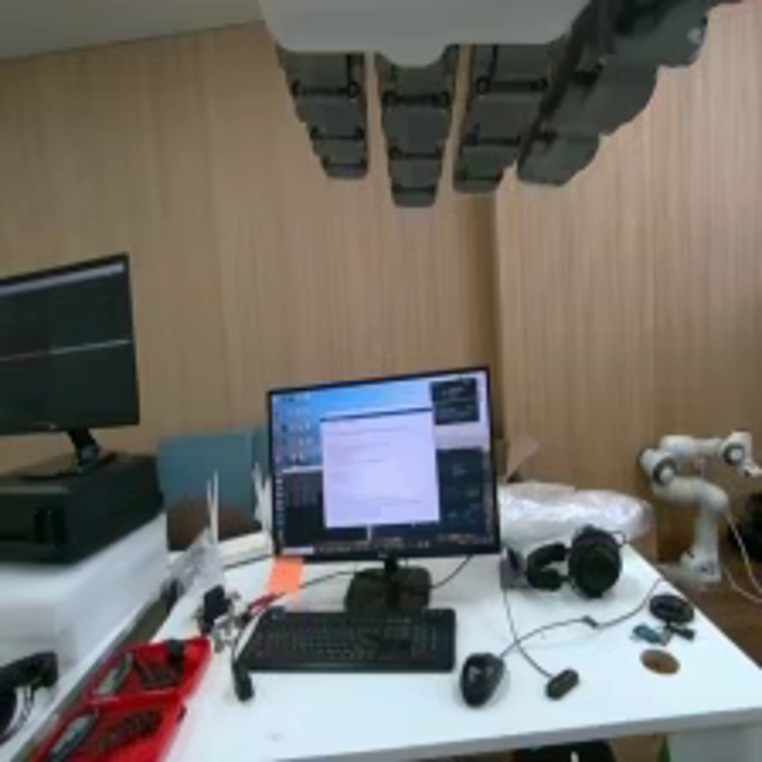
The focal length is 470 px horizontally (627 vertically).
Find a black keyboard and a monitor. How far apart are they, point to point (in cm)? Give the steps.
Black keyboard: at (280, 641), depth ~ 96.6 cm
Monitor: at (66, 338), depth ~ 115.9 cm
Difference across the image ~ 76.0 cm
Depth difference = 115.9 - 96.6 = 19.3 cm
Distance = sqrt(difference across the image**2 + depth difference**2) = sqrt(76.0**2 + 19.3**2) = 78.4 cm
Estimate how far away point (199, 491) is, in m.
2.532
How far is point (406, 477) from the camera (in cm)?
108.1
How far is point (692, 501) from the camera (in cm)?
239.3
